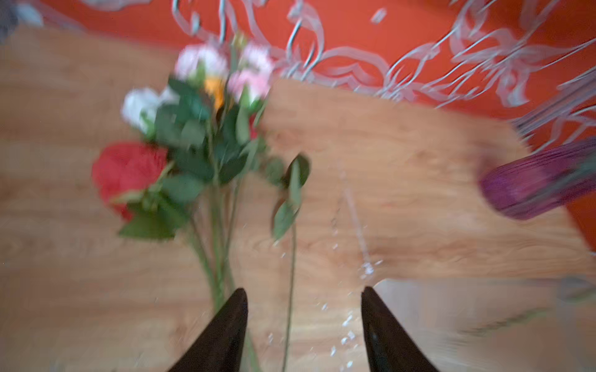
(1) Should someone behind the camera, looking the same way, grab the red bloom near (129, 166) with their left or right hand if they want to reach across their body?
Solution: right
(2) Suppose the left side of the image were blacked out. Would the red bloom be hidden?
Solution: yes
